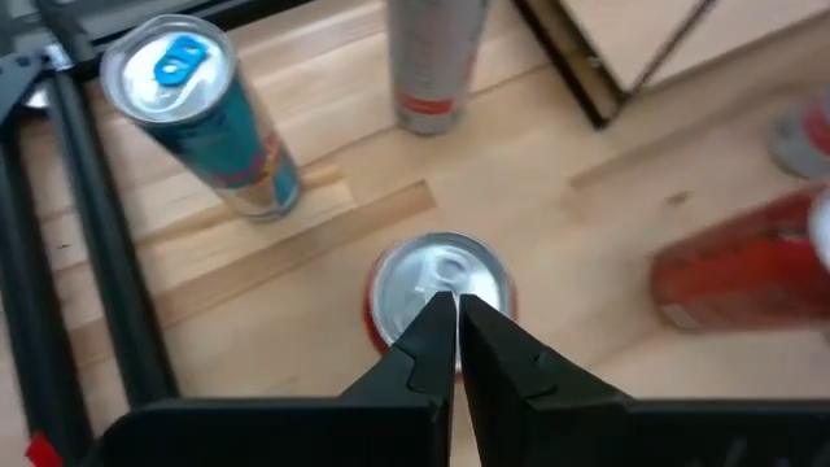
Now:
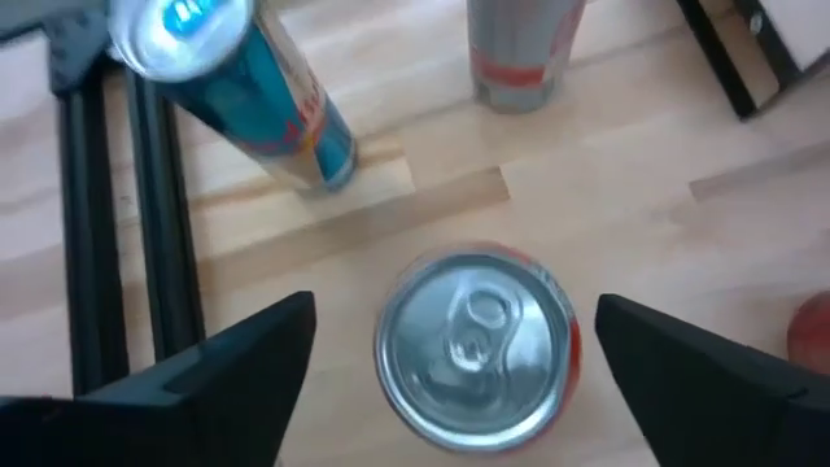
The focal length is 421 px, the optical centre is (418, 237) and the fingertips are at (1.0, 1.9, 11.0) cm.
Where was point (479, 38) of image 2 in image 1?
[398, 77]
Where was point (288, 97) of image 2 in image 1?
[253, 134]
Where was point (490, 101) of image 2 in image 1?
[411, 127]
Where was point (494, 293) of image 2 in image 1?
[452, 259]
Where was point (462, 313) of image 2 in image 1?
[431, 276]
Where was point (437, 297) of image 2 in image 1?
[411, 270]
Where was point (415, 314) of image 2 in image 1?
[397, 283]
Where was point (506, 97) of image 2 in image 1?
[424, 123]
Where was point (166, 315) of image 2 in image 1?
[131, 349]
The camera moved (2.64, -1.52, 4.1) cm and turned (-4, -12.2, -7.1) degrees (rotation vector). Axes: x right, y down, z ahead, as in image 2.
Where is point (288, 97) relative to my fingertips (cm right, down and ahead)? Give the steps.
Match in image 1: (253, 134)
Lens distortion: small
Without the rotation = (253, 134) rotated by (4, 12.2, 7.1) degrees = (362, 95)
Parallax in x = 362 − 288 = 74 px
Pixels from centre = 362 − 418 = -56 px
Depth = (focal length × move right − pixels from centre × move ahead) ÷ parallax = (421 × 2.64 − (-56) × 4.1) ÷ 74 = (1111.44 − (-229.6)) ÷ 74 = 1341.04 ÷ 74 = 18.1 cm
Right of the camera = (x − centre x) × depth ÷ focal length = (288 − 418) × 18.1 ÷ 421 = -5.6 cm
Down from the camera = (y − centre y) × depth ÷ focal length = (97 − 237) × 18.1 ÷ 421 = -6.0 cm
From the fingertips = (right, down, depth) − fingertips = (-5.6, -6.0, 18.1) − (1.0, 1.9, 11.0) = (-6.6, -7.9, 7.1) cm
Between the fingers? no
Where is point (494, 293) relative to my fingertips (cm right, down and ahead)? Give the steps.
Match in image 1: (452, 259)
Lens distortion: small
Without the rotation = (452, 259) rotated by (4, 12.2, 7.1) degrees = (544, 240)
Parallax in y = 240 − 293 = -53 px
Pixels from centre = 240 − 237 = 3 px
Depth = (focal length × move down − pixels from centre × move ahead) ÷ parallax = (421 × (-1.52) − 3 × 4.1) ÷ (-53) = (-639.92 − 12.3) ÷ (-53) = -652.22 ÷ (-53) = 12.3 cm
Right of the camera = (x − centre x) × depth ÷ focal length = (494 − 418) × 12.3 ÷ 421 = 2.2 cm
Down from the camera = (y − centre y) × depth ÷ focal length = (293 − 237) × 12.3 ÷ 421 = 1.6 cm
From the fingertips = (right, down, depth) − fingertips = (2.2, 1.6, 12.3) − (1.0, 1.9, 11.0) = (1.2, -0.3, 1.3) cm
Between the fingers? maybe
